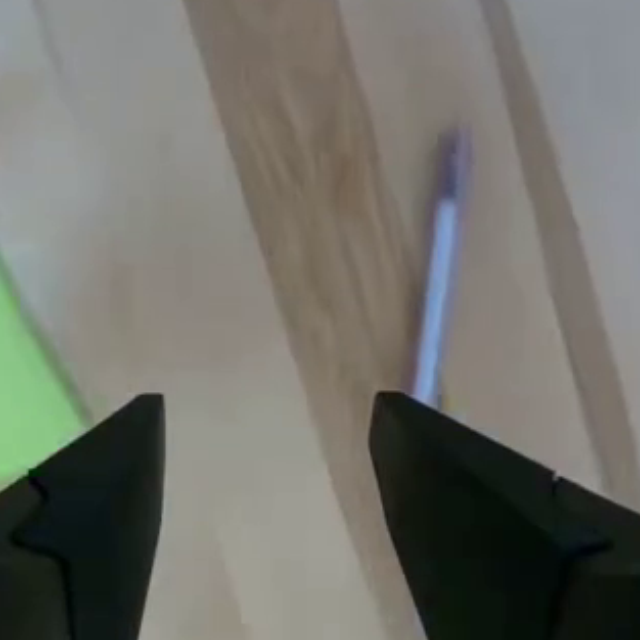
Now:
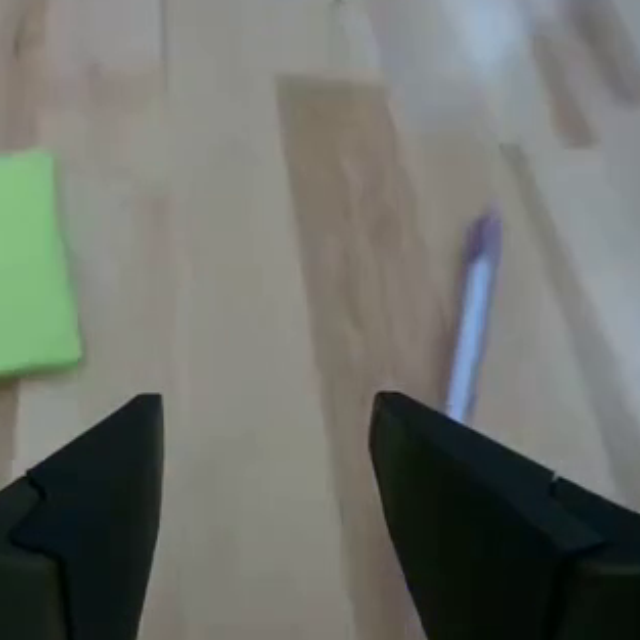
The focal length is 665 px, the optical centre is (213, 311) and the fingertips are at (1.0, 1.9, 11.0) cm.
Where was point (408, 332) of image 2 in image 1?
[378, 303]
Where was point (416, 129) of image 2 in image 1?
[366, 11]
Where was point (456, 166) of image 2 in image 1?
[420, 55]
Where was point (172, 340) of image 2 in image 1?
[160, 378]
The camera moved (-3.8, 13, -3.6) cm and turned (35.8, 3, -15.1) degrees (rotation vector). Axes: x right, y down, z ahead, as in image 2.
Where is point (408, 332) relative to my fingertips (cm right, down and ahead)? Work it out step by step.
Same point in image 1: (378, 303)
Lens distortion: small
Without the rotation = (378, 303) rotated by (-35.8, -3, 15.1) degrees = (307, 825)
Shift in y = 825 − 332 = 493 px
Pixels from centre = 825 − 311 = 514 px
Depth = (focal length × move down − pixels from centre × move ahead) / shift = (665 × 13 − 514 × (-3.6)) / 493 = (8645 − (-1850.4)) / 493 = 10495.4 / 493 = 21.3 cm
Right of the camera = (x − centre x) × depth / focal length = (408 − 213) × 21.3 / 665 = 6.2 cm
Down from the camera = (y − centre y) × depth / focal length = (332 − 311) × 21.3 / 665 = 0.7 cm
From the fingertips = (right, down, depth) − fingertips = (6.2, 0.7, 21.3) − (1.0, 1.9, 11.0) = (5.2, -1.2, 10.3) cm
Between the fingers? no
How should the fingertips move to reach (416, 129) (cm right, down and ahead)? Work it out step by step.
Same point in image 1: (366, 11)
Lens distortion: small
Without the rotation = (366, 11) rotated by (-35.8, -3, 15.1) degrees = (336, 485)
Shift in y = 485 − 129 = 356 px
Pixels from centre = 485 − 311 = 174 px
Depth = (focal length × move down − pixels from centre × move ahead) / shift = (665 × 13 − 174 × (-3.6)) / 356 = (8645 − (-626.4)) / 356 = 9271.4 / 356 = 26.0 cm
Right of the camera = (x − centre x) × depth / focal length = (416 − 213) × 26.0 / 665 = 7.9 cm
Down from the camera = (y − centre y) × depth / focal length = (129 − 311) × 26.0 / 665 = -7.1 cm
From the fingertips = (right, down, depth) − fingertips = (7.9, -7.1, 26.0) − (1.0, 1.9, 11.0) = (6.9, -9.0, 15.0) cm
Between the fingers? no
